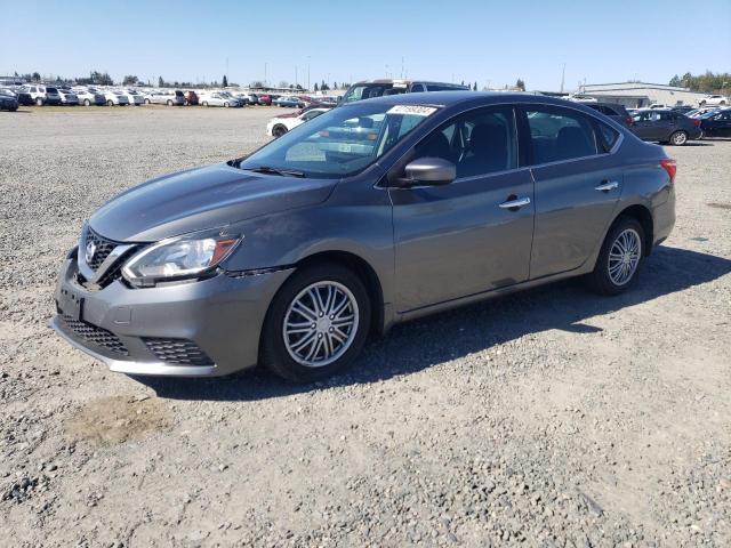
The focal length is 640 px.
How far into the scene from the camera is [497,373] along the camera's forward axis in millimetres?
4082

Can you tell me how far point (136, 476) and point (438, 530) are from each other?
142 cm

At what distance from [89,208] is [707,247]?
8077 mm

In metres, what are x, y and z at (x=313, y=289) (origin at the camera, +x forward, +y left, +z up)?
(3.78, 0.31, -0.09)

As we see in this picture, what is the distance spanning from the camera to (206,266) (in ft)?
11.3

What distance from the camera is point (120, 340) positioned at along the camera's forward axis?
3.52 meters

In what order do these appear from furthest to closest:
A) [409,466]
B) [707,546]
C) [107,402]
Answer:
[107,402] → [409,466] → [707,546]

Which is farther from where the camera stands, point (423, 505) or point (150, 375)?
point (150, 375)

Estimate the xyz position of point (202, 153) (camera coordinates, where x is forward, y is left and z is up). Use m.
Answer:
(16.95, 4.33, 3.21)

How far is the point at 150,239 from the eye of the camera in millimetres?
3506

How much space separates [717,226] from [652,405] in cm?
600

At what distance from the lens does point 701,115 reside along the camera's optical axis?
1118 inches

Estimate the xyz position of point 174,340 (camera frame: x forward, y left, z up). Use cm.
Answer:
(345, 104, -36)

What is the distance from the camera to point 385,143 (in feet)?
14.1

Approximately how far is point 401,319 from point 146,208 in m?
1.75

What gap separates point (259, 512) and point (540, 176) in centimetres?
323

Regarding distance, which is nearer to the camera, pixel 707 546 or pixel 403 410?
pixel 707 546

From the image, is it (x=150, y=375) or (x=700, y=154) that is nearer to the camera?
(x=150, y=375)

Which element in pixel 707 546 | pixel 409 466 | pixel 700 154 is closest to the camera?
pixel 707 546

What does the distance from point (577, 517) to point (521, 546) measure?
1.09 ft

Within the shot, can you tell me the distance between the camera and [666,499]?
9.43 ft

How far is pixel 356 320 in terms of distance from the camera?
3992 mm

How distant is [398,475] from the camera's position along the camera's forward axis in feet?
9.89
